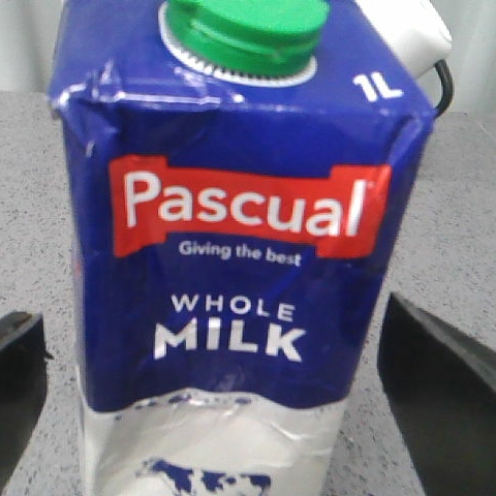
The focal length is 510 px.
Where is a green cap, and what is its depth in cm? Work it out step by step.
Location: (243, 31)
Opposite edges: (177, 39), (318, 39)
Span in pixels = 318 - 177 = 141 px
True span ≈ 2.6 cm
Distance = focal length × true span / span in pixels = 510 × 2.6 / 141 = 9.4 cm
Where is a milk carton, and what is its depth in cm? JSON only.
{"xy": [238, 269], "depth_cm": 10.7}
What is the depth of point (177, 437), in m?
0.14
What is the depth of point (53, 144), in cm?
48.2
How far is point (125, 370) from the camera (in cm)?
11.8
